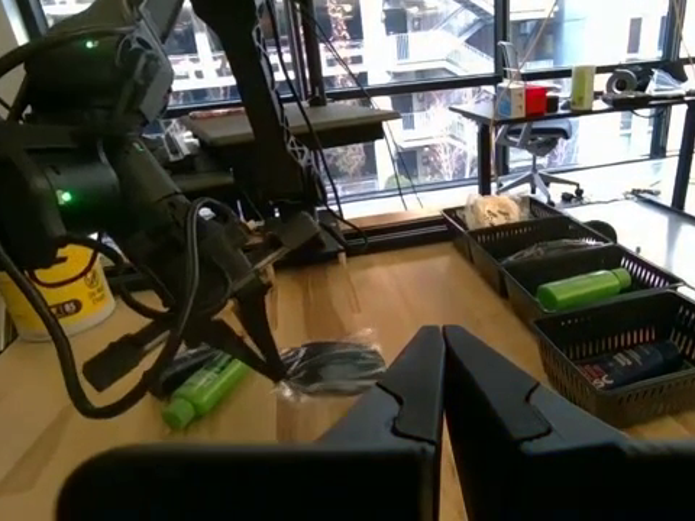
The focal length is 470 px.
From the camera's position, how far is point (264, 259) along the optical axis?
0.359 metres

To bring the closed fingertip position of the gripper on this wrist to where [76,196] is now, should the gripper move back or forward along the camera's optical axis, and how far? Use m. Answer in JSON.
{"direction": "forward", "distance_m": 0.170}

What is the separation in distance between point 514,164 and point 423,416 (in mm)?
3833

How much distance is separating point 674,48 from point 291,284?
4.227m

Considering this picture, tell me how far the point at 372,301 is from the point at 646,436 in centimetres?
33.3

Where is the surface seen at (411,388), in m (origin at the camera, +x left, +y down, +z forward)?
(-0.010, 0.020, 0.072)

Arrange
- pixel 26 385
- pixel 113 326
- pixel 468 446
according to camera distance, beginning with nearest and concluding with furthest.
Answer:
pixel 468 446
pixel 26 385
pixel 113 326

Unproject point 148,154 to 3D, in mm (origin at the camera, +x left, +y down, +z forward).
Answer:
(137, -74, 345)

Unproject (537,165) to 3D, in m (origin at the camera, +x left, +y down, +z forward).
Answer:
(-1.512, -0.753, 3.577)

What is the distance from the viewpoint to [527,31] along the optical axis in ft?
11.039

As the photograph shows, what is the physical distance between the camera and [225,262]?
332 millimetres

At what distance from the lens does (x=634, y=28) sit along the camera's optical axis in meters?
3.393

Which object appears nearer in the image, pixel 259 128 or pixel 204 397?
pixel 204 397

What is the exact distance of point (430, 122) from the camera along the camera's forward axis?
139.59 inches

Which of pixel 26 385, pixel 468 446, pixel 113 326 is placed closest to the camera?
pixel 468 446

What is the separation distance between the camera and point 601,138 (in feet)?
11.831

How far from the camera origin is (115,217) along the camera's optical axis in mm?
316

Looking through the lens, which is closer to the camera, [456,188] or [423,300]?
[423,300]

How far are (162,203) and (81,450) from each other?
234mm

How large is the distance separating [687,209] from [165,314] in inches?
137.69

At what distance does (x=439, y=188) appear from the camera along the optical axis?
370.6 centimetres

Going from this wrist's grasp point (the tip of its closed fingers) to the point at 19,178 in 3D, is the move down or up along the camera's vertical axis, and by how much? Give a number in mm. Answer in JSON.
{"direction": "up", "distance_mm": 59}

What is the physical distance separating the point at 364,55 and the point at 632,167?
2329mm

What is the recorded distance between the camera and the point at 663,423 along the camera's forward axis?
13.34 inches

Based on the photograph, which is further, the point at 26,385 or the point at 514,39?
the point at 514,39

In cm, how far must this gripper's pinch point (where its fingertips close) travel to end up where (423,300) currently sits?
47.4

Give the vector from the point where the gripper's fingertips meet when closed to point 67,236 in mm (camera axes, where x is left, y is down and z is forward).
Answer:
(174, -31, 165)
